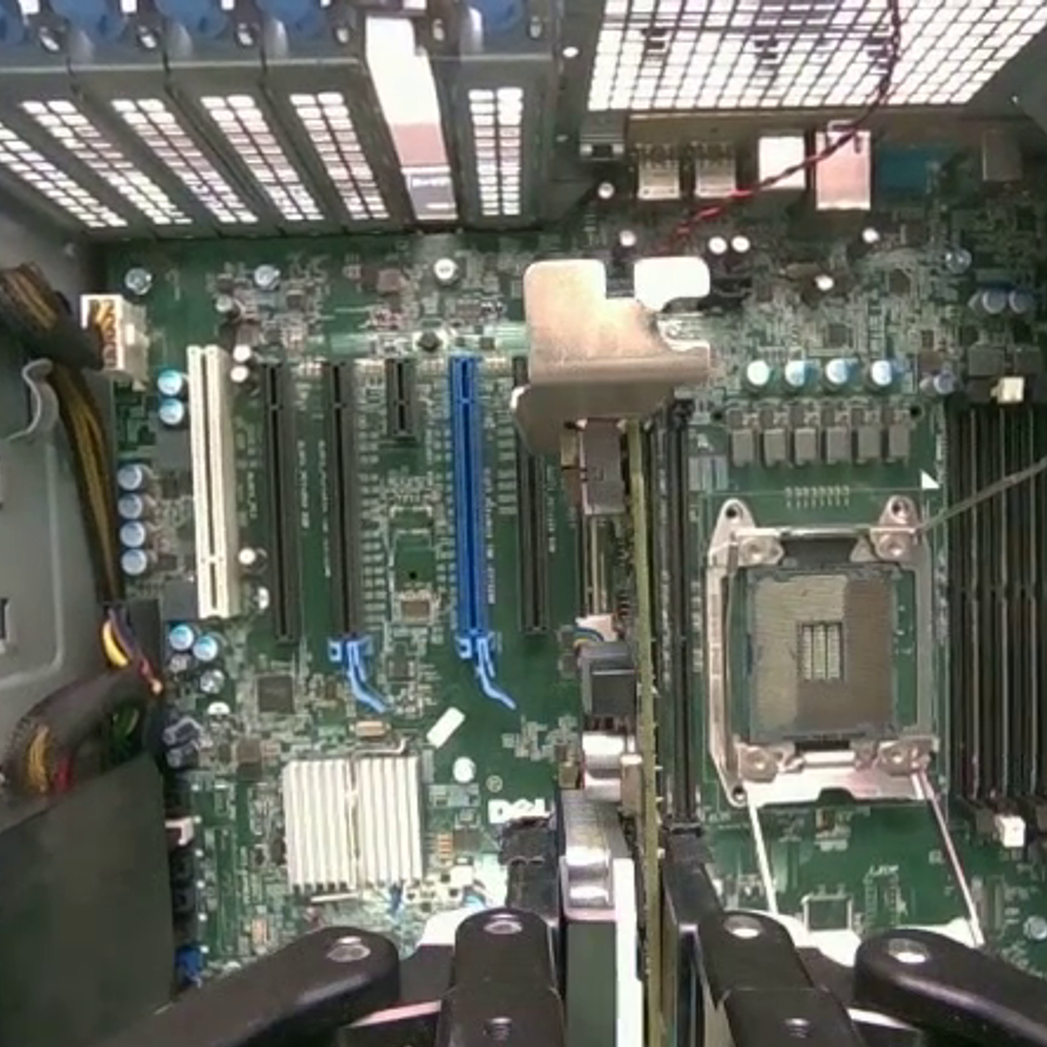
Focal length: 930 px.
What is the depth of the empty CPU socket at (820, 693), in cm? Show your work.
Real size ≈ 8.6 cm
Opposite edges: (815, 529), (823, 790)
Apparent size = √((823 - 815)² + (790 - 529)²) = 261 px
Distance from the camera = focal length × real size / apparent size = 930 × 8.6 / 261 = 30.6 cm
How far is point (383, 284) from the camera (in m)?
0.302
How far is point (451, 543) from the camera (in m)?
0.306
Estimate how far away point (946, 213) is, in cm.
30.7
